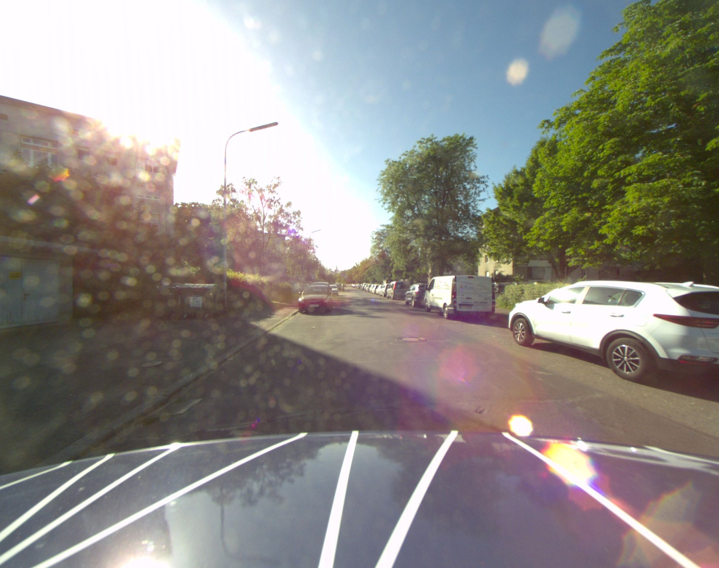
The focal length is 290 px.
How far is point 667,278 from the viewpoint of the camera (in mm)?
17552

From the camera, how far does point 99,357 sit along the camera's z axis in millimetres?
6390

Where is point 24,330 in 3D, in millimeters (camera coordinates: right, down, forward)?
(-11164, 1530, 9580)

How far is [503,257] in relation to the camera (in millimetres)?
20842

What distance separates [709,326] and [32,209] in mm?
17409

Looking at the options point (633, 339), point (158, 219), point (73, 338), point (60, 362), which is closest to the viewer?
point (633, 339)

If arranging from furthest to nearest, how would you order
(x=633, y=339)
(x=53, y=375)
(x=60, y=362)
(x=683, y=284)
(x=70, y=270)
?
1. (x=683, y=284)
2. (x=70, y=270)
3. (x=60, y=362)
4. (x=53, y=375)
5. (x=633, y=339)

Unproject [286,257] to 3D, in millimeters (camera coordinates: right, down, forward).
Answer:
(-10503, -3762, 41911)

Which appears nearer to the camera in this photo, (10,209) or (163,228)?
(10,209)

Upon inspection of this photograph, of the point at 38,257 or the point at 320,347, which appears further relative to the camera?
the point at 38,257

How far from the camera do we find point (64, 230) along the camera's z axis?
430 inches

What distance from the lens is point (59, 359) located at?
20.1ft

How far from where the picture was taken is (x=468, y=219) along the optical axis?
36517 millimetres

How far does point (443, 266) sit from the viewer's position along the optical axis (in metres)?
34.9

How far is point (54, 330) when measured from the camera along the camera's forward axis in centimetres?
970

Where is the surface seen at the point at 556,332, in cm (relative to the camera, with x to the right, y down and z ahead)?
(419, 102, 628)

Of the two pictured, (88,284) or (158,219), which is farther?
(158,219)

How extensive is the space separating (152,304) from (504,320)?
15.9 metres

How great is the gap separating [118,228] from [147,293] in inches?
123

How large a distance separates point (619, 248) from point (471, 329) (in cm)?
515

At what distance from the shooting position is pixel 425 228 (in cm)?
3478

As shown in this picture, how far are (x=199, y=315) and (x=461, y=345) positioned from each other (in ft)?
32.3

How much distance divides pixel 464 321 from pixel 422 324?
3.05 m
